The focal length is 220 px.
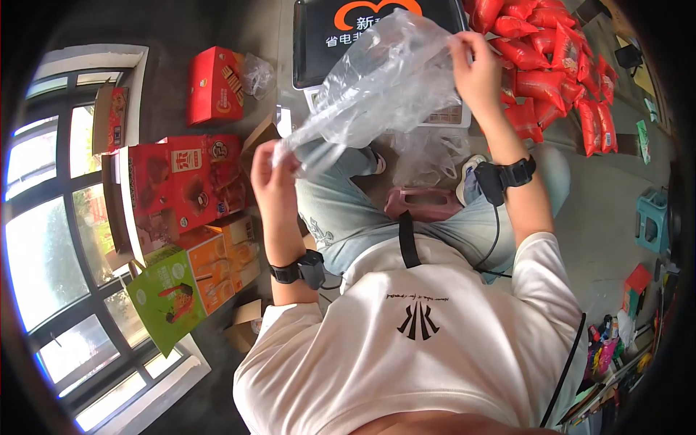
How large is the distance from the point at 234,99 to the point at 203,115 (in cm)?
22.2

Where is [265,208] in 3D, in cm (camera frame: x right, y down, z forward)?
(-11.5, -0.5, 30.1)

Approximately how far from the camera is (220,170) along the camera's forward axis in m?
0.983

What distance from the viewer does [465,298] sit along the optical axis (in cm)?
25.3

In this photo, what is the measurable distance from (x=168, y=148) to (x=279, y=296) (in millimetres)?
796

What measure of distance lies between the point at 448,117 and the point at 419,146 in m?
0.372

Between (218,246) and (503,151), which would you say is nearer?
(503,151)

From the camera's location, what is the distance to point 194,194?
838mm

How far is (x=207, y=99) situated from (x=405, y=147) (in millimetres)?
960

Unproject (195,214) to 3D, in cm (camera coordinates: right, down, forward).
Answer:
(-68.3, 0.9, 84.2)

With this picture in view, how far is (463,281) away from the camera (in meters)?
0.288

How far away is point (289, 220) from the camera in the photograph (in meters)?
0.323

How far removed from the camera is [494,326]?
179mm

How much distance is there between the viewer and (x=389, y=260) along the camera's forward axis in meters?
0.414

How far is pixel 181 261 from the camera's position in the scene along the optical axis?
74.3cm

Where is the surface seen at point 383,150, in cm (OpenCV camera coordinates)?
(14.9, -25.4, 88.5)

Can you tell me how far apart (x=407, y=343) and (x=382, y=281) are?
0.138 m

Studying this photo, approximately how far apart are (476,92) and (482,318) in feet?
0.912

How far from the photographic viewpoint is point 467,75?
0.706ft
